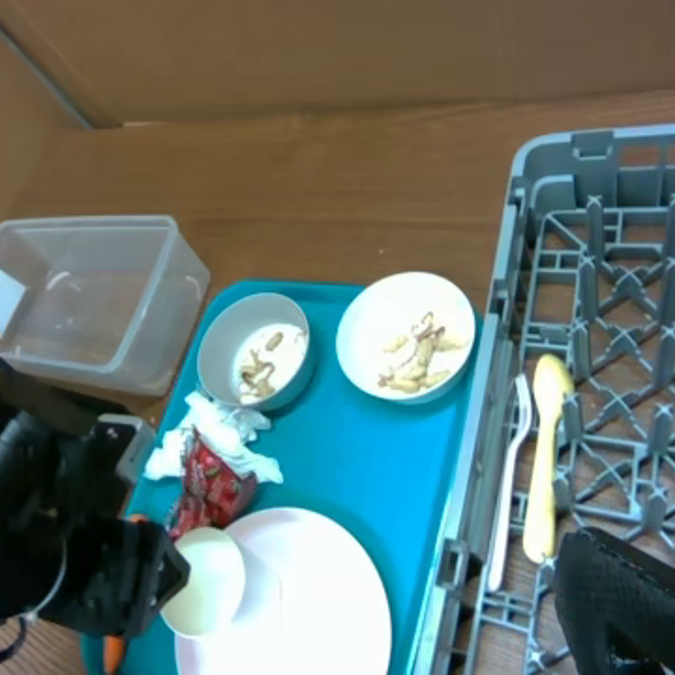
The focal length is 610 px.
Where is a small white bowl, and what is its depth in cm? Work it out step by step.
Pixel: (411, 293)
Edges: (376, 396), (436, 276)
Apparent size = sqrt((436 - 376)^2 + (396 - 276)^2) = 134 px
Physical size: about 11.9 cm
Depth = focal length * physical size / apparent size = 610 * 11.9 / 134 = 54.2 cm
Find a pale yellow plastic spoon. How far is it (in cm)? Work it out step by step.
Pixel: (552, 381)
Edges: (542, 561), (554, 357)
Apparent size = sqrt((554 - 542)^2 + (561 - 357)^2) = 204 px
Physical size: about 15.0 cm
Depth = focal length * physical size / apparent size = 610 * 15.0 / 204 = 44.9 cm
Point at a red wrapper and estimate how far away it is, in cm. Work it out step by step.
Pixel: (220, 494)
Edges: (185, 487), (249, 502)
Apparent size = sqrt((249 - 185)^2 + (502 - 487)^2) = 66 px
Physical size: about 5.7 cm
Depth = focal length * physical size / apparent size = 610 * 5.7 / 66 = 52.7 cm
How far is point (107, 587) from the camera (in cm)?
35.2
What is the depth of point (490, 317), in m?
0.43
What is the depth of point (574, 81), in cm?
59.2
